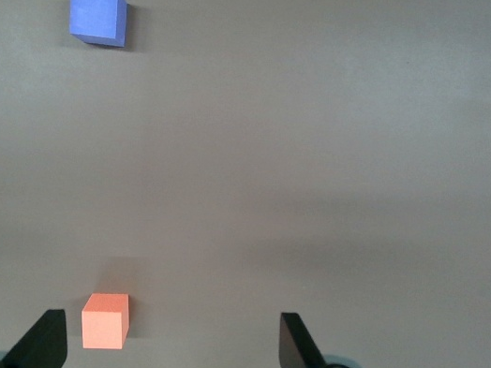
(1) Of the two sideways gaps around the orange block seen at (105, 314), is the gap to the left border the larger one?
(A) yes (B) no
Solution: B
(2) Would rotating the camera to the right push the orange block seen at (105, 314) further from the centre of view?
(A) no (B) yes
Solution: B
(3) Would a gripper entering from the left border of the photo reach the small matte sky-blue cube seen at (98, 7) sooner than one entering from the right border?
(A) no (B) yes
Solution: B
